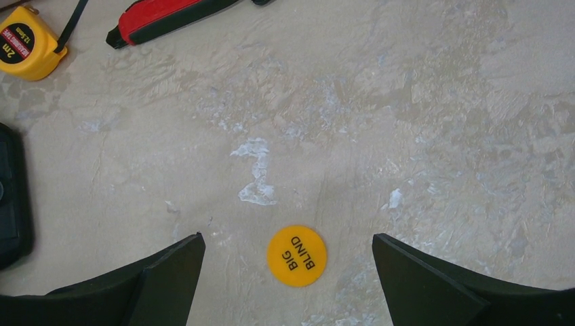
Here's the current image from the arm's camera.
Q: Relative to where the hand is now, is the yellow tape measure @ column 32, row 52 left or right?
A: Left.
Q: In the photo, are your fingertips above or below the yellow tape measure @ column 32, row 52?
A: Below.
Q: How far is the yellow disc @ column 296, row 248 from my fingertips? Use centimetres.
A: ~9.9 centimetres.
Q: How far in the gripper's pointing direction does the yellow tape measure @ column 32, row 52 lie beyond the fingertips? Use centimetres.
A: ~18.6 centimetres.
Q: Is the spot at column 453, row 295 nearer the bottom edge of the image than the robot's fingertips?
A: Yes.
